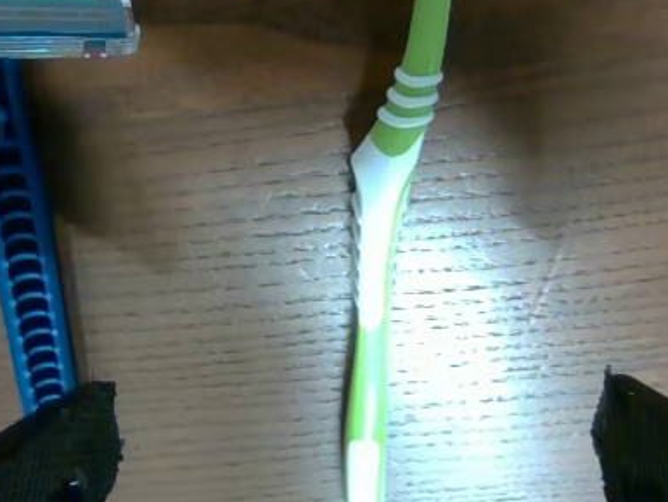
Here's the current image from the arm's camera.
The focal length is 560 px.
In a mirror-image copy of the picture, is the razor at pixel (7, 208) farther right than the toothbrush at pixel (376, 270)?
yes
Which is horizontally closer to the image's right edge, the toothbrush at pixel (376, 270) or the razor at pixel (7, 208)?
the toothbrush
